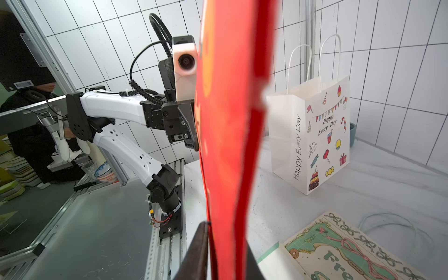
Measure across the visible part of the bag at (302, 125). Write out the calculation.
Physical size ≈ 23.5 cm
Opposite edges: (268, 126), (349, 124)
Size in pixels = √((349 - 268)² + (126 - 124)²) = 81 px
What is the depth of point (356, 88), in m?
0.58
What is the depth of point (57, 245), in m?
0.53
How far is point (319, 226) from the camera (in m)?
0.38
